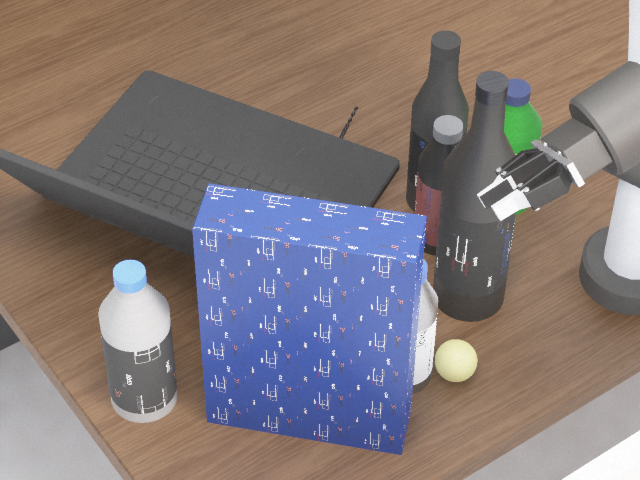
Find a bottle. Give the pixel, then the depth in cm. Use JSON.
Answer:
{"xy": [138, 346], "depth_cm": 149.6}

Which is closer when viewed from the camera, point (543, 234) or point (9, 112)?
point (543, 234)

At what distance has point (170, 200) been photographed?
1.772m

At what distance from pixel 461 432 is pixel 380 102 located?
1.587 feet

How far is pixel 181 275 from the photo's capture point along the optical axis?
1.715 meters

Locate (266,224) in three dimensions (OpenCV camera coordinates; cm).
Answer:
(-4.6, -1.3, 138.0)

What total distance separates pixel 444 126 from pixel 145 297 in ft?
1.198

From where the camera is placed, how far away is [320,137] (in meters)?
1.843

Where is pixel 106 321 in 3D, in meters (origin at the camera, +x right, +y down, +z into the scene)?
(-0.199, 0.076, 1.493)

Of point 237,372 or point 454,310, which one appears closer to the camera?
point 237,372

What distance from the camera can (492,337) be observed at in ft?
5.446

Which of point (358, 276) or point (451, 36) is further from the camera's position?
point (451, 36)

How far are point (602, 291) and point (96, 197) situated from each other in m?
0.532

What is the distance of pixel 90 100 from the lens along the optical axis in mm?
1901

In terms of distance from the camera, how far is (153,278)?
1.712 m

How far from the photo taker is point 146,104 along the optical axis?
1.879 metres

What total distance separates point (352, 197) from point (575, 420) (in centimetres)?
96.1

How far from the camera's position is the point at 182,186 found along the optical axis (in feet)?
5.863
